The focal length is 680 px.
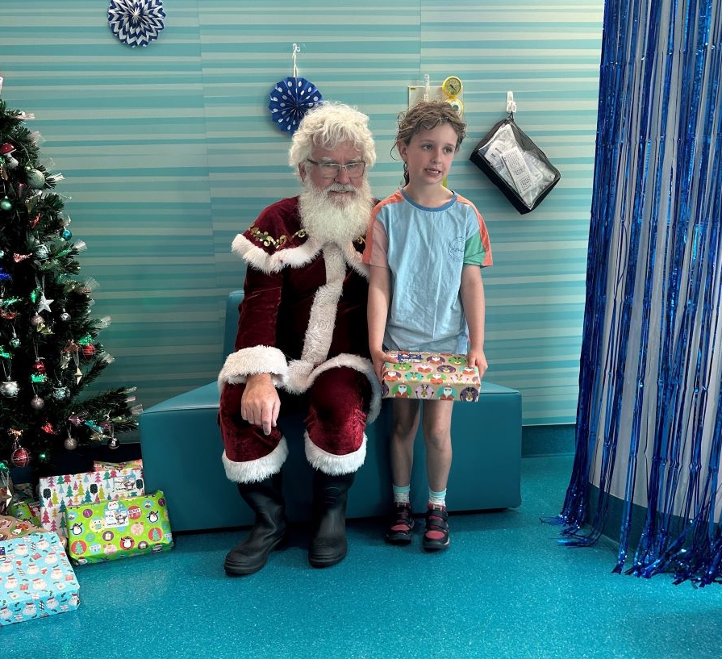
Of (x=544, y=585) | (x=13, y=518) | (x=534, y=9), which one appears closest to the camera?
(x=544, y=585)

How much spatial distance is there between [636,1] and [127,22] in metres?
1.92

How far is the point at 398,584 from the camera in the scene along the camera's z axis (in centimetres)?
209

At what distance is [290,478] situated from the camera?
241 centimetres

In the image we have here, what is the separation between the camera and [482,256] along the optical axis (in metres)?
2.28

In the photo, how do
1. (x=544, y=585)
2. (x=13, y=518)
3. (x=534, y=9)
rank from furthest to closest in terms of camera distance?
(x=534, y=9) → (x=13, y=518) → (x=544, y=585)

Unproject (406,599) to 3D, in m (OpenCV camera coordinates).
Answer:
(0.13, 0.79, 2.01)

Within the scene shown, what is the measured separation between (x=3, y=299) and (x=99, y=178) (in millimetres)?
722

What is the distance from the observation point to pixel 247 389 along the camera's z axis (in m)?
2.19

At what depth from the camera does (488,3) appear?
290 cm

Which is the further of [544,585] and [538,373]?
[538,373]

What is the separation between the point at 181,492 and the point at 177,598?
434mm

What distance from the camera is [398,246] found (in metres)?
2.23

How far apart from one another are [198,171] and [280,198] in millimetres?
364

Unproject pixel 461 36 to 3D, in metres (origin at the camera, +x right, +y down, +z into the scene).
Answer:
(0.43, -1.26, 2.91)

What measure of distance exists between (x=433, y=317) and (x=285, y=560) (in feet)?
3.07

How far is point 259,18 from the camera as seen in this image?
2808mm

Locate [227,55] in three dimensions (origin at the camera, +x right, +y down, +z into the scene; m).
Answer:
(-0.56, -1.15, 2.83)

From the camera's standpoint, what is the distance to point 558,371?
128 inches

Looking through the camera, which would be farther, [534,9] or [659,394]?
[534,9]

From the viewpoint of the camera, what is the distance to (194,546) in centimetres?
237

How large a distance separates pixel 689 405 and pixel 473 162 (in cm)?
141

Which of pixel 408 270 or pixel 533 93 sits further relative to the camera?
pixel 533 93
